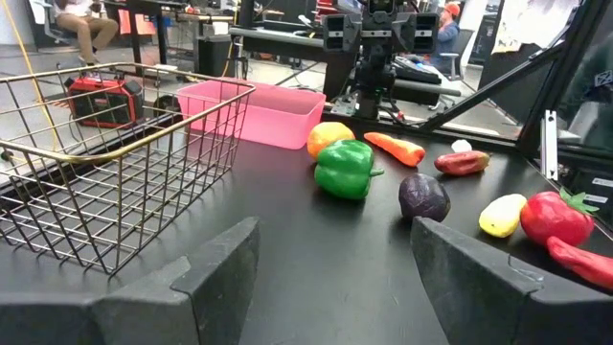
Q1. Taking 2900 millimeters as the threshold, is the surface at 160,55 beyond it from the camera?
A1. Yes.

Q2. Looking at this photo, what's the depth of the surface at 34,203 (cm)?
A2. 34.2 centimeters.

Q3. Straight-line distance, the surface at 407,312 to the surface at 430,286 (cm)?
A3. 20.4 centimeters.

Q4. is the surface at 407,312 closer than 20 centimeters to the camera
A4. No.

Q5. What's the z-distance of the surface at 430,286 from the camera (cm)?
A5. 9.3 centimeters.

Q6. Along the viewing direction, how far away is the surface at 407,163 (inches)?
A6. 22.0 inches.

